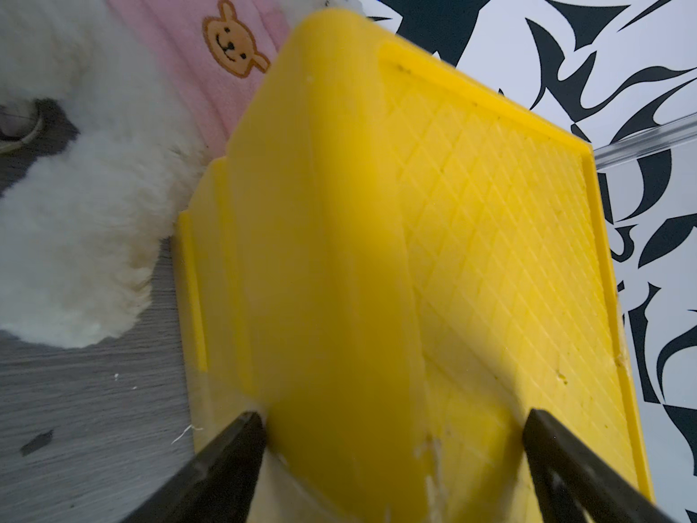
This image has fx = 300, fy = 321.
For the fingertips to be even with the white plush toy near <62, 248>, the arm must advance 0.061 m.
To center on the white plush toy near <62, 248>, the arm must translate left.
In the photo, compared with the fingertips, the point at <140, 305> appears higher.
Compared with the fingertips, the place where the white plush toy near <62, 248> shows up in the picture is higher.
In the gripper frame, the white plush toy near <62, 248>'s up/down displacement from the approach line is 0.031 m up.
